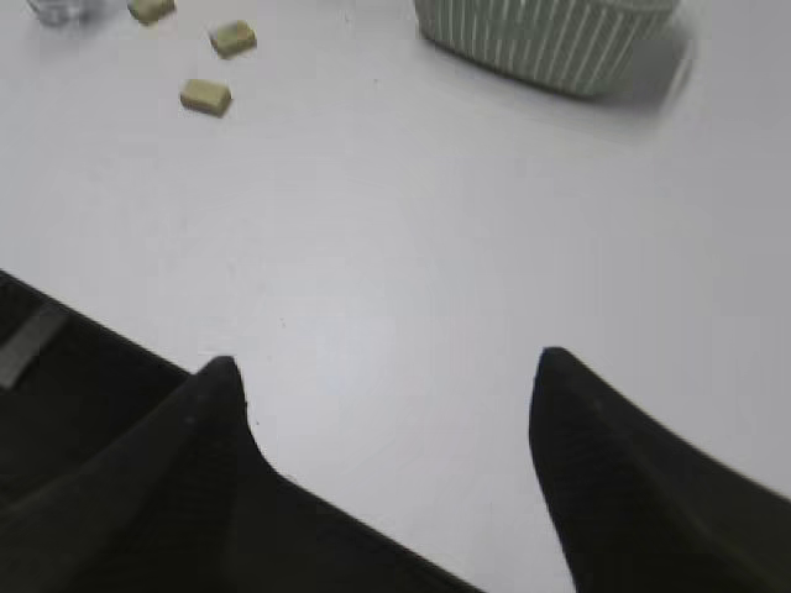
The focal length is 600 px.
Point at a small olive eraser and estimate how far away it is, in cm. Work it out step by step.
Location: (202, 95)
Endpoints: (181, 90), (229, 103)
Span in pixels = √((229 - 181)² + (103 - 90)²) = 50 px
Actual span ≈ 3.7 cm
Distance = focal length × actual span / span in pixels = 600 × 3.7 / 50 = 44.4 cm
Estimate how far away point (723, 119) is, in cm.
48.2
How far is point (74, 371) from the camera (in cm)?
111.5
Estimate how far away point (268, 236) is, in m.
0.412
